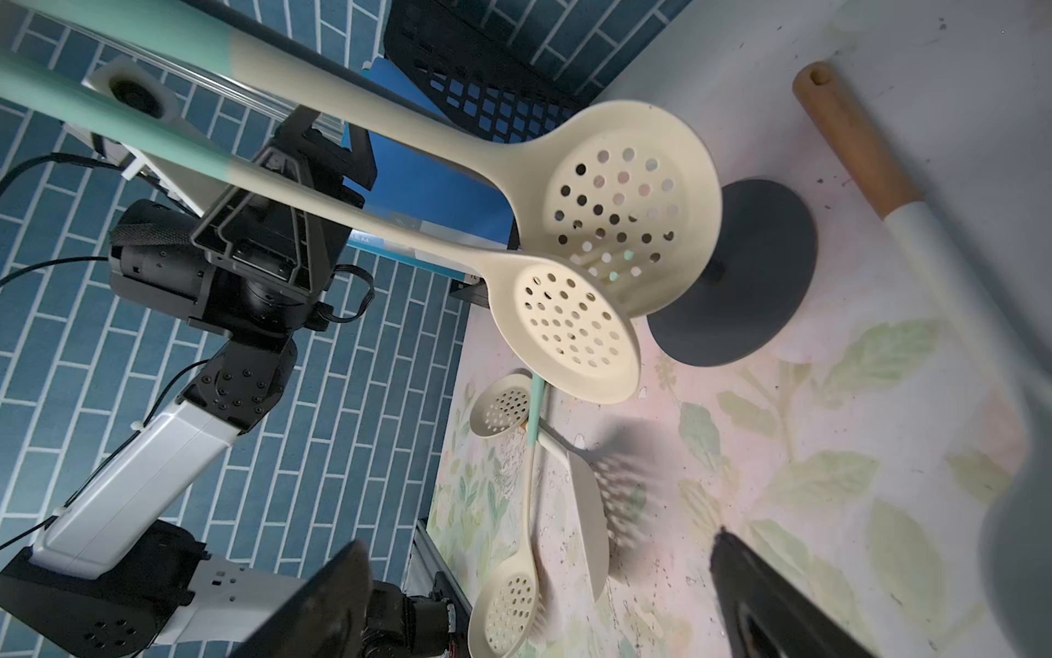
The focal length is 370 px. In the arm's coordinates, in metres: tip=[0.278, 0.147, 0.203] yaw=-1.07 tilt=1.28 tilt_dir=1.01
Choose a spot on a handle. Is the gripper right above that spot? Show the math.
Handle: pixel (827, 99)
Spot straight below the gripper: (868, 565)
Offset right in the picture ≈ 0.079 m, after correcting for the viewing angle (in raw pixels, the point is left of the landing spot)
Offset up in the picture ≈ 0.237 m
Picture right, in the arm's axes = (cos(yaw), sin(yaw)) = (cos(-1.07), sin(-1.07)) = (0.480, -0.877)
Picture up, in the arm's axes = (-sin(yaw), cos(yaw)) = (0.877, 0.480)
Move = offset right * picture right + offset up * picture up = 0.079 * (0.480, -0.877) + 0.237 * (0.877, 0.480) = (0.246, 0.044) m
Target = tip + move = (0.278, 0.147) + (0.246, 0.044) = (0.524, 0.191) m
Distance to move = sqrt(0.246^2 + 0.044^2) = 0.250 m
Lined up (within 0.02 m)? 0.250 >= 0.02, so no
